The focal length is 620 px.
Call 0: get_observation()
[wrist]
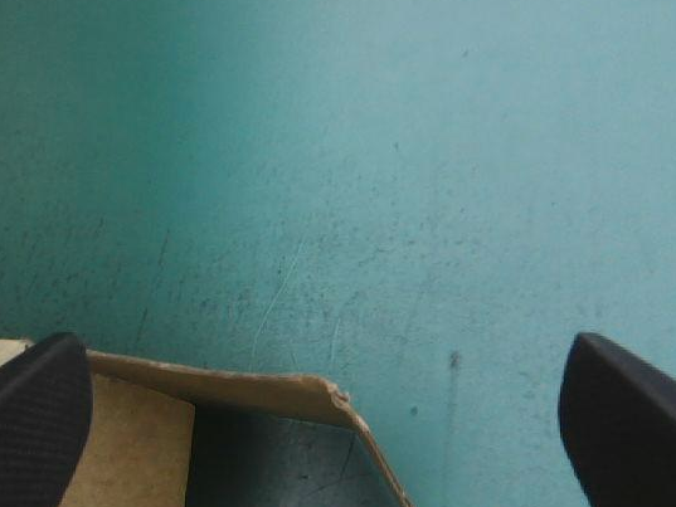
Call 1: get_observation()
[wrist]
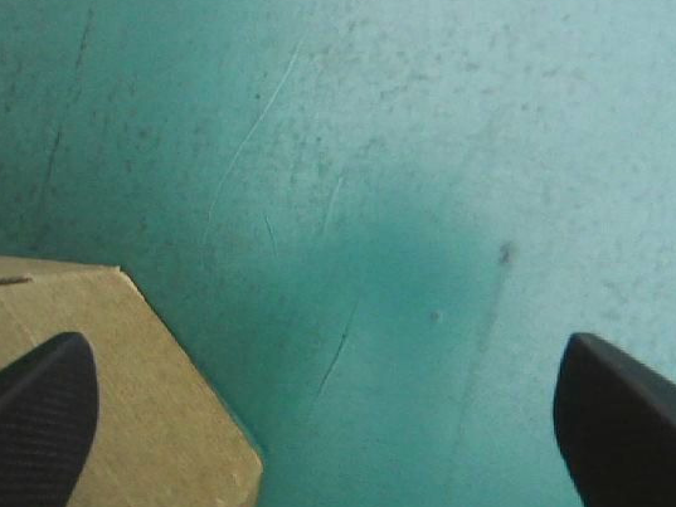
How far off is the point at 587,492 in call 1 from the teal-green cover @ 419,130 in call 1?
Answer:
162 mm
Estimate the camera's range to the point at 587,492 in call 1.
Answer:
115 mm
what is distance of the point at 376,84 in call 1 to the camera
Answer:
248 mm
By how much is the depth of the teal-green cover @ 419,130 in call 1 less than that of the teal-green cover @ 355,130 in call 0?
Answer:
180 mm
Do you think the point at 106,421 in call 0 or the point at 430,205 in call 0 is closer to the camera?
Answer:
The point at 106,421 in call 0
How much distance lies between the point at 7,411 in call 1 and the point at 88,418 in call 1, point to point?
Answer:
29 mm
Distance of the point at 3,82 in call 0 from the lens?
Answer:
456 mm
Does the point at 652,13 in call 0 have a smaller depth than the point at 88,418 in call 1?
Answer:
Nope
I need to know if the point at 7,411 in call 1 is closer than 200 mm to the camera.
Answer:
Yep
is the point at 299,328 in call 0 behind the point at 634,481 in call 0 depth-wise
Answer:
Yep
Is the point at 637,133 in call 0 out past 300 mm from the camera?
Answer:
Yep
